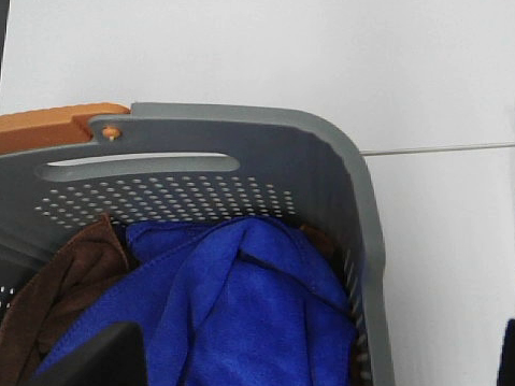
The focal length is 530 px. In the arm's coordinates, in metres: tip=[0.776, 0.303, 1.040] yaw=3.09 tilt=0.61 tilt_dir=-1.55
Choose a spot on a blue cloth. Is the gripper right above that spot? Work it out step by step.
Blue cloth: pixel (227, 340)
Going straight down, the gripper lands at: (333, 356)
Gap right in the picture ≈ -0.071 m
Gap up in the picture ≈ 0.009 m
Picture right, in the arm's axes = (cos(yaw), sin(yaw)) = (cos(3.09), sin(3.09)) = (-0.999, 0.052)
Picture up, in the arm's axes = (-sin(yaw), cos(yaw)) = (-0.052, -0.999)
Move = gap right × picture right + gap up × picture up = -0.071 × (-0.999, 0.052) + 0.009 × (-0.052, -0.999) = (0.070, -0.013) m
Goal = tip + move = (0.776, 0.303) + (0.070, -0.013) = (0.846, 0.290) m
Length of the move = √(0.070² + (-0.013)²) = 0.071 m
Lined up (within 0.02 m)? 0.071 ≥ 0.02, so no
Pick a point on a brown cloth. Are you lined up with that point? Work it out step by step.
Brown cloth: pixel (57, 297)
Going straight down, the gripper lands at: (333, 356)
Gap right in the picture ≈ -0.193 m
Gap up in the picture ≈ 0.039 m
Picture right, in the arm's axes = (cos(yaw), sin(yaw)) = (cos(3.09), sin(3.09)) = (-0.999, 0.052)
Picture up, in the arm's axes = (-sin(yaw), cos(yaw)) = (-0.052, -0.999)
Move = gap right × picture right + gap up × picture up = -0.193 × (-0.999, 0.052) + 0.039 × (-0.052, -0.999) = (0.191, -0.049) m
Goal = tip + move = (0.776, 0.303) + (0.191, -0.049) = (0.967, 0.254) m
Length of the move = √(0.191² + (-0.049)²) = 0.197 m
Lined up (within 0.02 m)? 0.197 ≥ 0.02, so no
